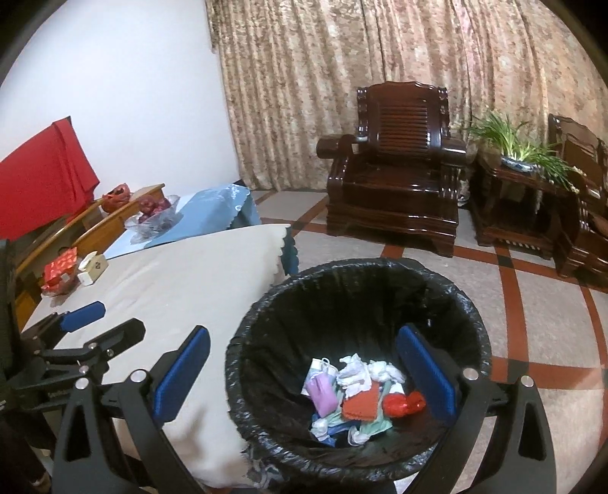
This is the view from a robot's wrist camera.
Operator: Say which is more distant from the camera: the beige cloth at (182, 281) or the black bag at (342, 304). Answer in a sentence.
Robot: Between the beige cloth at (182, 281) and the black bag at (342, 304), the object deeper in the scene is the beige cloth.
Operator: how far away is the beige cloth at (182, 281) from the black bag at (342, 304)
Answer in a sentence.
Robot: The beige cloth at (182, 281) lies at a distance from the black bag at (342, 304) of about 35.5 cm.
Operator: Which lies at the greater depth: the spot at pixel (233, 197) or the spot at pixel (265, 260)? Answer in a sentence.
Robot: Checking the spot at pixel (233, 197) against the spot at pixel (265, 260), the farther from the camera turns out to be the spot at pixel (233, 197).
